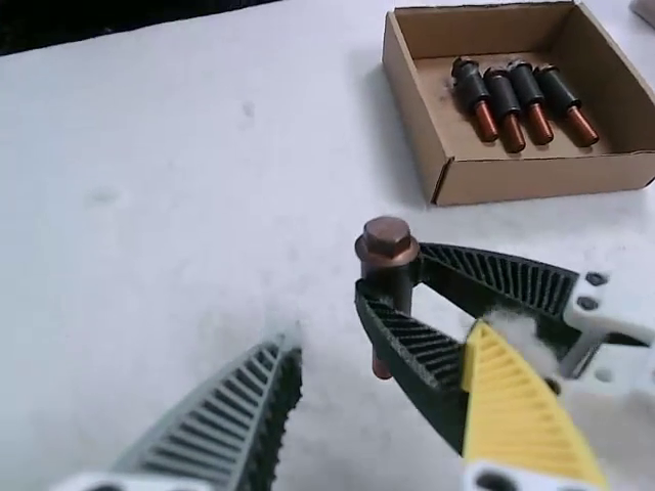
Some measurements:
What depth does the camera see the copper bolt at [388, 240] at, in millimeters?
around 144 mm
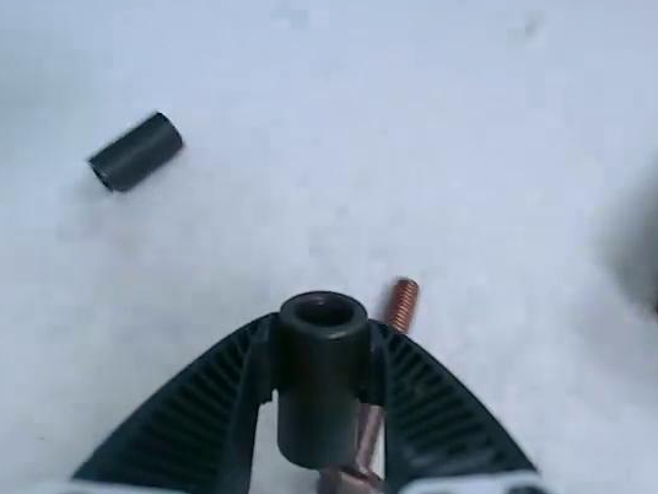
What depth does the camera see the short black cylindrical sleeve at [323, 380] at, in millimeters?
around 115 mm
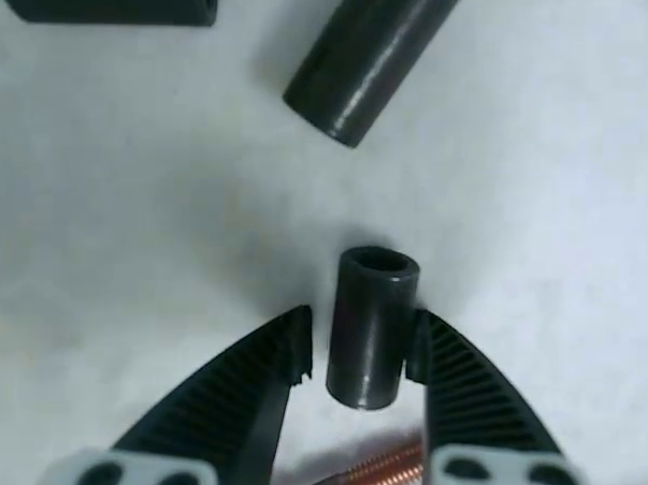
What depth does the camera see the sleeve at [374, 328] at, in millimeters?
around 110 mm
